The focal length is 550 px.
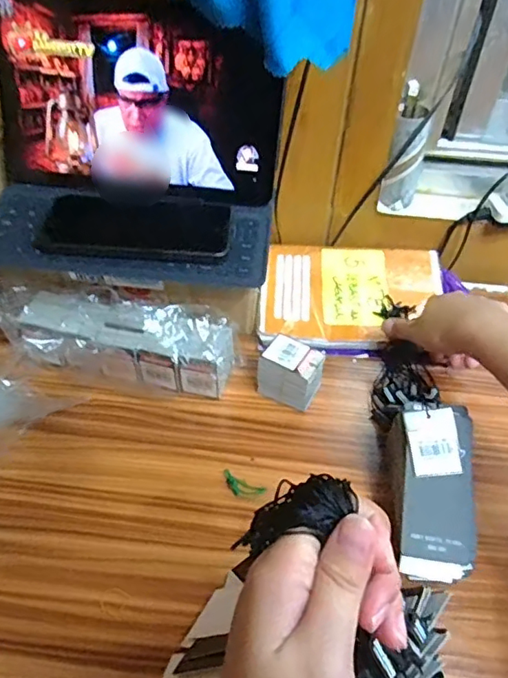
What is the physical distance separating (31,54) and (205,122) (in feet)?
0.550

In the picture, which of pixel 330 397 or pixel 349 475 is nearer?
pixel 349 475

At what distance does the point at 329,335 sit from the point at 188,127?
9.76 inches

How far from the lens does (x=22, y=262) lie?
0.491 metres

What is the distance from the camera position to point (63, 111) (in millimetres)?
525

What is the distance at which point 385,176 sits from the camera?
0.595m

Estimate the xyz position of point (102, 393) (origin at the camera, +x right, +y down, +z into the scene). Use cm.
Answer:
(-14.5, 5.2, 52.3)

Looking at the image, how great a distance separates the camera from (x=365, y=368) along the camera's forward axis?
56.1 centimetres

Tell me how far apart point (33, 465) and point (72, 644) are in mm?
151

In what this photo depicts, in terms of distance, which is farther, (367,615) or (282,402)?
(282,402)

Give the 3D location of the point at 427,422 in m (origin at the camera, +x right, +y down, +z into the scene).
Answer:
(0.134, 0.065, 0.425)

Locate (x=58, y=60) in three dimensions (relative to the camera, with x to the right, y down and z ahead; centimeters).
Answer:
(-17.9, -25.4, 50.7)

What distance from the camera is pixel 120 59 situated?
501mm

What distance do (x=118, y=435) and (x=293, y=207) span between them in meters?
0.322

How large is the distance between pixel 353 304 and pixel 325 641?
453 mm

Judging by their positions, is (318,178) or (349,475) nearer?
(349,475)

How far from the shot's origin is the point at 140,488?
0.459 meters

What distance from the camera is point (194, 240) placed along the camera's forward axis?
0.506 m

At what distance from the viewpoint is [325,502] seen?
0.206 m

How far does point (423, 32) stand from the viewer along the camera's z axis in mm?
540

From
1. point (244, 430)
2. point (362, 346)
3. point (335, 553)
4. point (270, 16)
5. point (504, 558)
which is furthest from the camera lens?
point (362, 346)

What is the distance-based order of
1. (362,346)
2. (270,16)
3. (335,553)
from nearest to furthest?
(335,553) → (270,16) → (362,346)

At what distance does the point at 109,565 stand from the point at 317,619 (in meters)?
0.275
